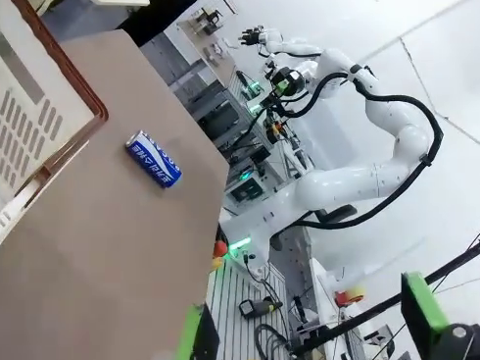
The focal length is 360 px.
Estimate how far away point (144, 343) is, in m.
0.493
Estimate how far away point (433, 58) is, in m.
3.056
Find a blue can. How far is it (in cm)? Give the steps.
Location: (141, 147)
Edge pixels: (144, 169), (163, 150)
Span in pixels = sqrt((163 - 144)**2 + (169 - 150)**2) = 27 px
Physical span ~ 6.1 cm
Distance from the camera = focal length * physical span / span in pixels = 360 * 6.1 / 27 = 81.3 cm
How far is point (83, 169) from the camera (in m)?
0.569
